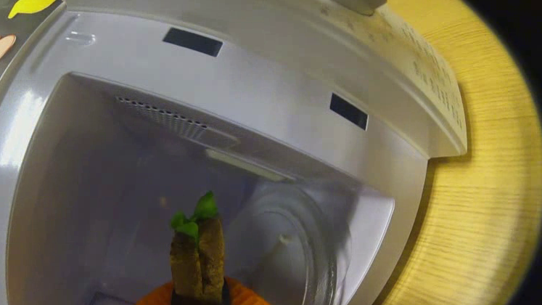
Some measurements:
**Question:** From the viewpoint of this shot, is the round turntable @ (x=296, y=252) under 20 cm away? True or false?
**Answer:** True.

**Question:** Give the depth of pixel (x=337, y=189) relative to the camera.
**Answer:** 15.7 cm, roughly.

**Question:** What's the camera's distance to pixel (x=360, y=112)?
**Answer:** The camera is 11.2 cm from pixel (x=360, y=112).

